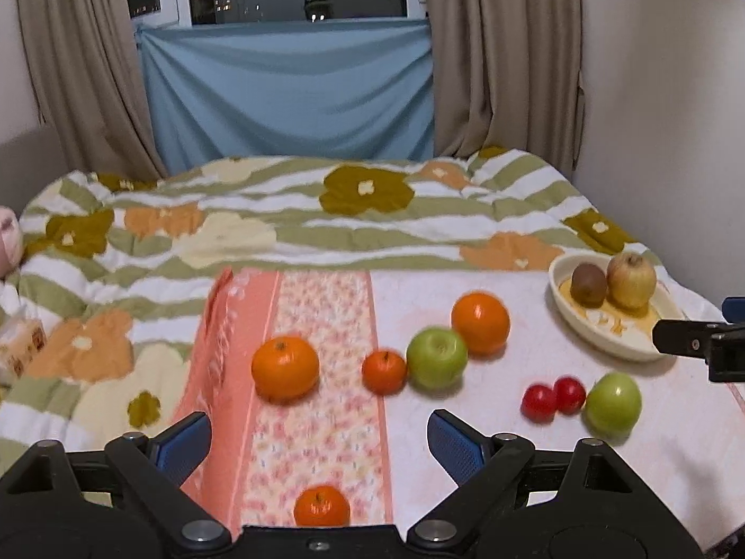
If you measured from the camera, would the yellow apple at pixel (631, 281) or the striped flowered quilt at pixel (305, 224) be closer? the yellow apple
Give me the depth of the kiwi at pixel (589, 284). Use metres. 0.394 m
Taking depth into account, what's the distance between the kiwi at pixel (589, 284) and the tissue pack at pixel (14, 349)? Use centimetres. 92.4 cm
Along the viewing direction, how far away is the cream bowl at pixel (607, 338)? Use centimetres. 32.4 cm
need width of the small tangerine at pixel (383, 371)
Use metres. 0.040 m
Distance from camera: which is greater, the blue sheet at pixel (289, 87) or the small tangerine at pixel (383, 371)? the blue sheet
